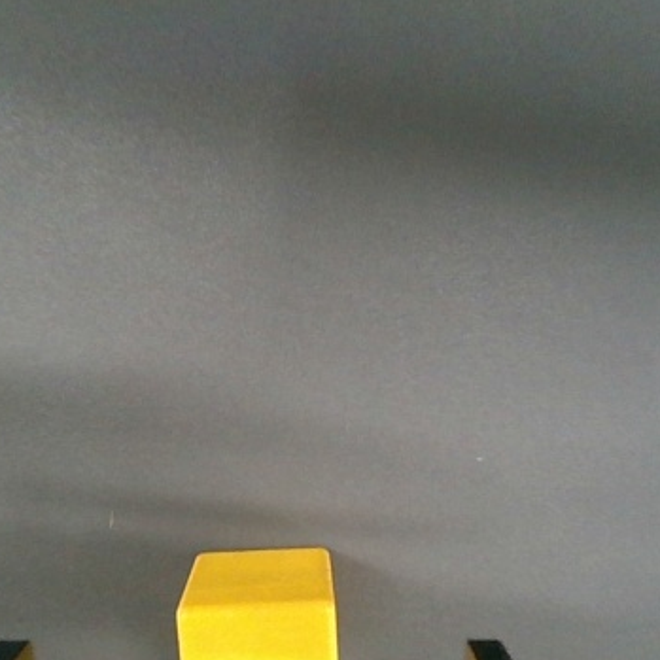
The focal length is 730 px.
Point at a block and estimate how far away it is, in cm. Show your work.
Location: (260, 607)
Edge pixels: (180, 652), (335, 645)
Span in the image = sqrt((335 - 180)**2 + (652 - 645)**2) = 155 px
True span ~ 4.8 cm
Distance from the camera = focal length * true span / span in the image = 730 * 4.8 / 155 = 22.6 cm
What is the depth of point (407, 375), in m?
0.267
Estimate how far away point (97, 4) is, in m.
0.248
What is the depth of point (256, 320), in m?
0.264
